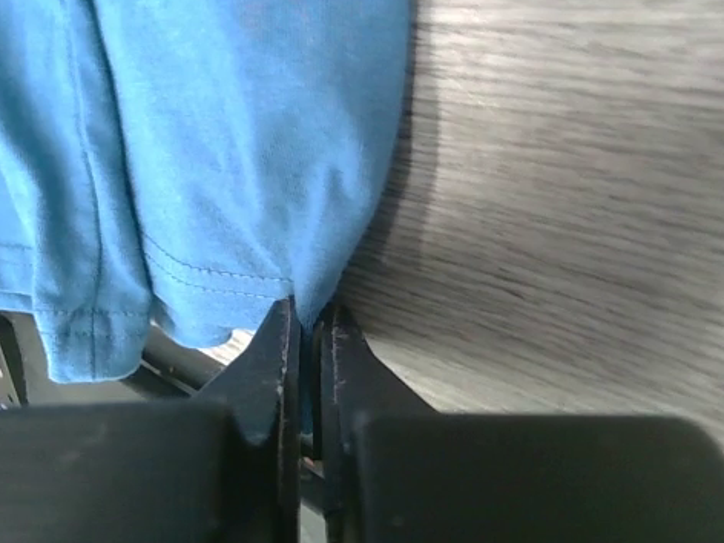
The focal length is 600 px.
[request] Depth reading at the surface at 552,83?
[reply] 9.8cm
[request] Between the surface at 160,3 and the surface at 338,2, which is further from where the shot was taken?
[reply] The surface at 160,3
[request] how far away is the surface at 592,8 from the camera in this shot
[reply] 9.0cm
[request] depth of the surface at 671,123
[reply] 9.1cm
